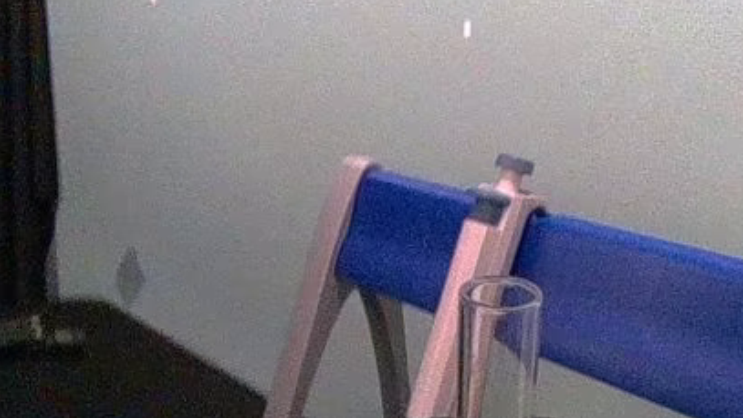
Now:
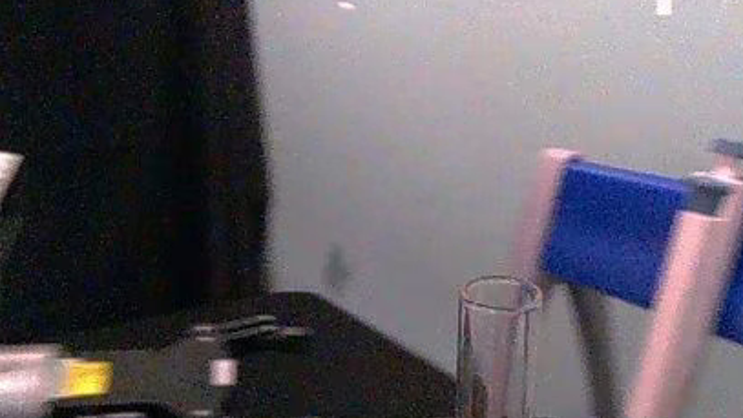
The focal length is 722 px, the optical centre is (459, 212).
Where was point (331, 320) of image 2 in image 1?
[114, 326]
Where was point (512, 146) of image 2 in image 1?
[317, 155]
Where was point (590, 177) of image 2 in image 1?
[384, 186]
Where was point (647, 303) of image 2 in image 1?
[432, 308]
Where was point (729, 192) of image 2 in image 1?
[507, 204]
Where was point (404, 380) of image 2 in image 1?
[198, 393]
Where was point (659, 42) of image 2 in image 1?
[459, 62]
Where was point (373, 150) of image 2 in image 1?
[174, 152]
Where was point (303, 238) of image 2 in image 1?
[94, 243]
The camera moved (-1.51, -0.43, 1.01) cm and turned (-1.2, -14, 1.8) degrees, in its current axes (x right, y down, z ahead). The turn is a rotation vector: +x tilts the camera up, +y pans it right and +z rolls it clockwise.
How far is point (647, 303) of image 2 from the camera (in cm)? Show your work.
In image 1: (432, 308)
Lens distortion: small
Without the rotation = (432, 308) rotated by (1.2, 14, -1.8) degrees = (613, 292)
Disparity in x = 613 - 647 = -34 px
Pixels from centre = 613 - 459 = 154 px
Depth = (focal length * move right - pixels from centre * move ahead) / disparity = (722 * (-1.51) - 154 * 1.01) / (-34) = (-1090.22 - 155.54) / (-34) = -1245.76 / (-34) = 36.6 cm
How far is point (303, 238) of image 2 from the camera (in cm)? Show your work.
In image 1: (94, 243)
Lens distortion: small
Without the rotation = (94, 243) rotated by (1.2, 14, -1.8) degrees = (296, 234)
Disparity in x = 296 - 303 = -7 px, too small to triangulate
Depth: about 98.9 cm
